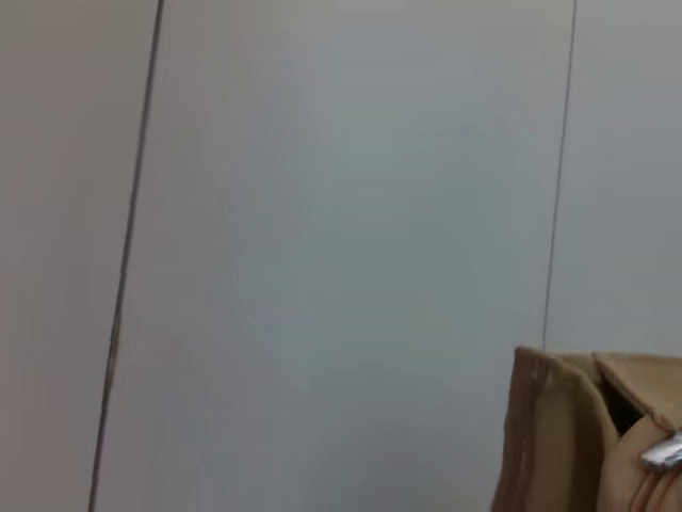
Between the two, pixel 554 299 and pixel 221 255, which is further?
pixel 554 299

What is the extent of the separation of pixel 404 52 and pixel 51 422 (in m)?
0.374

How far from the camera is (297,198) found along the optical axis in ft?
1.584

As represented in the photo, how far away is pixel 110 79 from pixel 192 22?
0.070 meters

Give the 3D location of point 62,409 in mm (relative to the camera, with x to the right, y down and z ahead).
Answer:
(-168, 93, 406)

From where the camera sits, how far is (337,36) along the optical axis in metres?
0.496

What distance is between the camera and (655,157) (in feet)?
2.307

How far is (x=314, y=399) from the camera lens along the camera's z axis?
0.492 meters

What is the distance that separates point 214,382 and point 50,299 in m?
0.121

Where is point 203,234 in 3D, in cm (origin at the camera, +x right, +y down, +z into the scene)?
(-9.0, -1.7, 44.8)

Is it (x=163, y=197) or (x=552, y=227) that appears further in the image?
(x=552, y=227)

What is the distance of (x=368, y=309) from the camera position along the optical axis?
1.691 ft

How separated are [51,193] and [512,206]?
1.269ft

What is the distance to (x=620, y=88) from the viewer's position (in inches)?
26.31

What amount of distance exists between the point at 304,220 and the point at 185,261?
0.311 ft

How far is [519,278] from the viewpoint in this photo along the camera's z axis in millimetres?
601

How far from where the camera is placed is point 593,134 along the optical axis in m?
0.649

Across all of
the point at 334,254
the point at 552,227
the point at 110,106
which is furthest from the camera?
the point at 552,227

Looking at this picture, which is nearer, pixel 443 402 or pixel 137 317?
pixel 137 317

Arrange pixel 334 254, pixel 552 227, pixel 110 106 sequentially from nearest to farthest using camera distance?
pixel 110 106
pixel 334 254
pixel 552 227

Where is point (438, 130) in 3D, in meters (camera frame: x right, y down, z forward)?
(0.088, -0.108, 0.547)

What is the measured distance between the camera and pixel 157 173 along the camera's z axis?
1.419 ft

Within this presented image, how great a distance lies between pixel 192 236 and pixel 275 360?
109 mm
